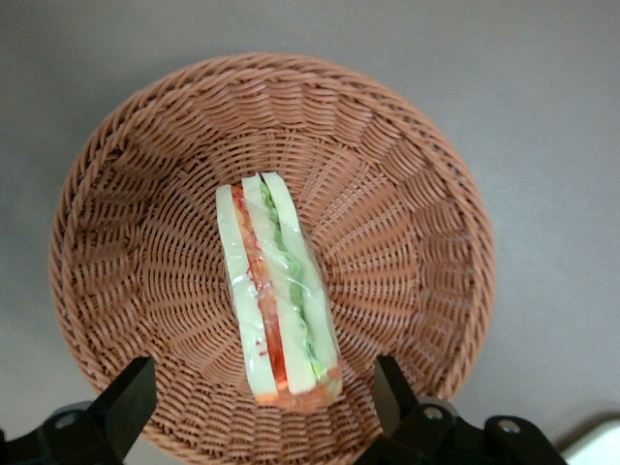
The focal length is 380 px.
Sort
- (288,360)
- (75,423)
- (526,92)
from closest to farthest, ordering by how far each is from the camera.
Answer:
(75,423), (288,360), (526,92)

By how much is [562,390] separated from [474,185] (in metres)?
0.21

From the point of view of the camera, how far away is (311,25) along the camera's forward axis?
0.847 feet

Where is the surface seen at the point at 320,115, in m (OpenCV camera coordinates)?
(0.005, -0.080, 0.245)

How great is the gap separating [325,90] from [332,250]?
11.2 centimetres

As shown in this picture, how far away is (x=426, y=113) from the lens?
0.27 m

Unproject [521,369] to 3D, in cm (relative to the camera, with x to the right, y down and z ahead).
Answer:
(17.3, 10.9, 30.9)

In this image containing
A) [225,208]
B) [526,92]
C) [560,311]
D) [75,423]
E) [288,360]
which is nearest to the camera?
[75,423]

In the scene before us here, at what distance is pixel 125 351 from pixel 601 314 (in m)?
0.37

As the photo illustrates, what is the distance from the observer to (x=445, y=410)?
4.19 inches

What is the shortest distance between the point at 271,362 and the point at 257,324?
0.02 m

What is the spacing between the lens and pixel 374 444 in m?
0.09

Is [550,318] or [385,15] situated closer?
[385,15]

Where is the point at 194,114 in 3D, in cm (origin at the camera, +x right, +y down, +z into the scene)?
(-7.6, -7.9, 24.0)

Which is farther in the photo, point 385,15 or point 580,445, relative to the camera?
point 580,445

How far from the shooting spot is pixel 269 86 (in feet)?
0.75

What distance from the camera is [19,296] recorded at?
1.026 feet

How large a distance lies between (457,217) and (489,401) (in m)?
0.18

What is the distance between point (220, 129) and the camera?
0.855 ft

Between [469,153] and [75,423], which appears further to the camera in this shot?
[469,153]

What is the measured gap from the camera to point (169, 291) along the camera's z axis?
28.9cm

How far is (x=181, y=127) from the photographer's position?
0.806ft

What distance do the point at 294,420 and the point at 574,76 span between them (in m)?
0.33
